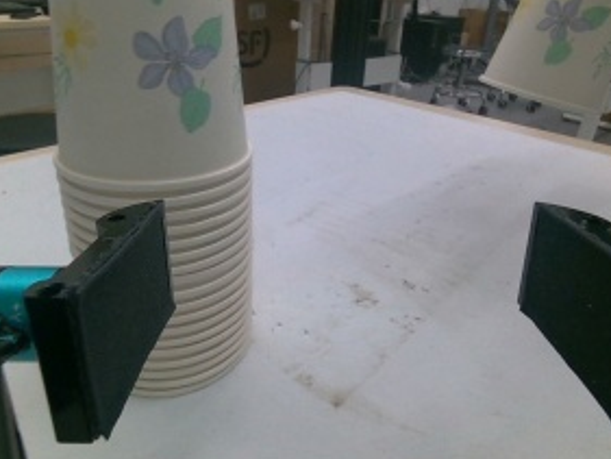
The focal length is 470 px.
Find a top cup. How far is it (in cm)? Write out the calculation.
Position in the image: (148, 94)
Endpoints: (55, 76), (238, 63)
Size in the image = sqrt((238 - 55)^2 + (76 - 63)^2) = 183 px
True size ≈ 5.7 cm
Distance from the camera = focal length * true size / size in the image = 470 * 5.7 / 183 = 14.6 cm
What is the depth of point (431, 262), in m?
0.297
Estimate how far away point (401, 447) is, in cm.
17.9
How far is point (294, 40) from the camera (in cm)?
271.9
